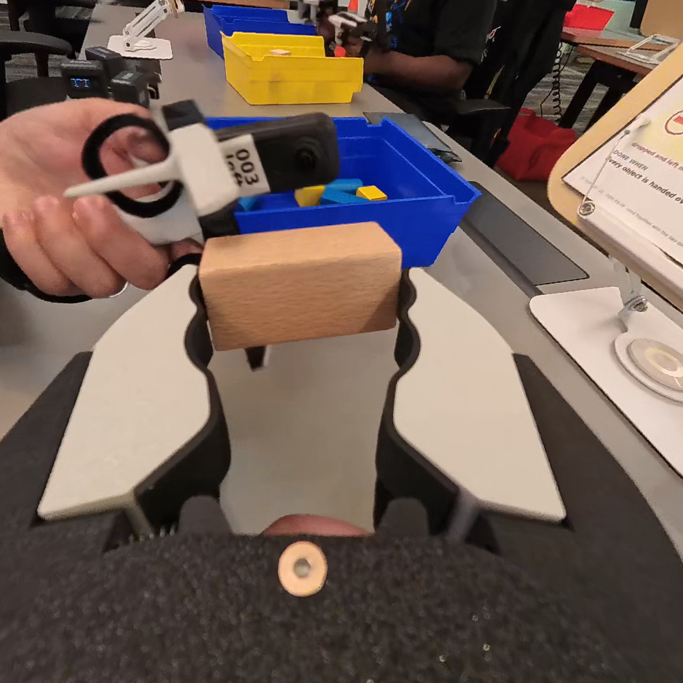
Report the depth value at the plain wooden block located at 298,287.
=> 11.8 centimeters
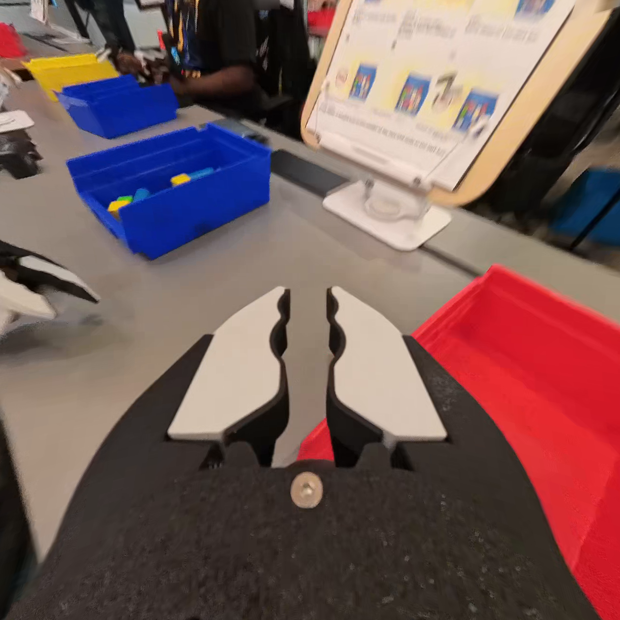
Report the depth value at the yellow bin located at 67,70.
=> 104.8 centimeters
